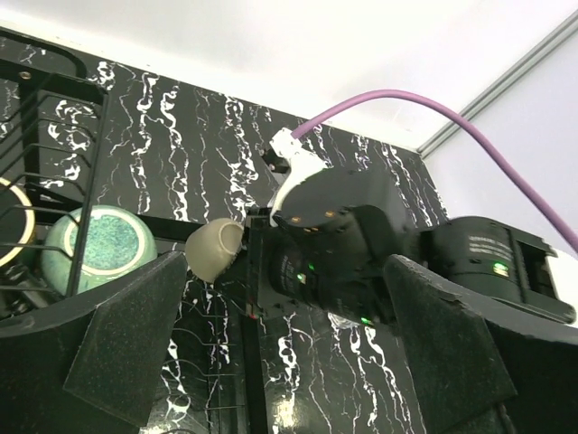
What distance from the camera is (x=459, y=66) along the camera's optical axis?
32.38 inches

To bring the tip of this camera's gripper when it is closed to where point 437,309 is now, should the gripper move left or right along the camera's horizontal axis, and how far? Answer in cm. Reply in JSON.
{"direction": "right", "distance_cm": 4.5}

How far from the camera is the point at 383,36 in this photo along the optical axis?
71.8 cm

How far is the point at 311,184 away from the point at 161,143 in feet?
1.43

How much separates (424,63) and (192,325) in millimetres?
739

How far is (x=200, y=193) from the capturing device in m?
0.57

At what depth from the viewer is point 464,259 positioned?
8.31 inches

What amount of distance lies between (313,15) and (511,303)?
25.03 inches

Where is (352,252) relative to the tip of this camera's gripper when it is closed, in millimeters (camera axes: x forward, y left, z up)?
(62, -39, 0)

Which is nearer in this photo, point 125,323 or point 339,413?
point 125,323

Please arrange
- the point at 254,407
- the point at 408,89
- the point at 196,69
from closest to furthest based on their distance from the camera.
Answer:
the point at 254,407
the point at 196,69
the point at 408,89

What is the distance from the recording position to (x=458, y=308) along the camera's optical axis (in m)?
0.09

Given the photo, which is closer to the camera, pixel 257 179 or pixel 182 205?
pixel 182 205

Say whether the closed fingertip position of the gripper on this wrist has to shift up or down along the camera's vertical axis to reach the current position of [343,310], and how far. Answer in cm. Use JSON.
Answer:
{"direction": "down", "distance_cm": 4.6}

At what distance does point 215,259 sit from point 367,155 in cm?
61.6

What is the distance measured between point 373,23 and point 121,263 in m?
0.65

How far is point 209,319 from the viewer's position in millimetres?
469

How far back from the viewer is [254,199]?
0.62 m

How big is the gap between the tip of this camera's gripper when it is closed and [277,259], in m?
0.15

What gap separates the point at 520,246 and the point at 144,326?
0.22m

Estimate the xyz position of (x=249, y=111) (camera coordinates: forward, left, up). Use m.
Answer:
(0.740, 0.085, 0.228)

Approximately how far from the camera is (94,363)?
81mm

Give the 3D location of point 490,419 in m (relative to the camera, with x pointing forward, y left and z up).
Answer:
(0.077, -0.044, -0.044)

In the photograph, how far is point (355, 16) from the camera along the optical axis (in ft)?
2.20

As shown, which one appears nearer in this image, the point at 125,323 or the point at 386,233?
the point at 125,323

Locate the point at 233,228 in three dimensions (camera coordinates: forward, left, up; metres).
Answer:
(0.388, 0.062, -0.009)

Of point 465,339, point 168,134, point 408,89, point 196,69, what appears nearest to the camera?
point 465,339
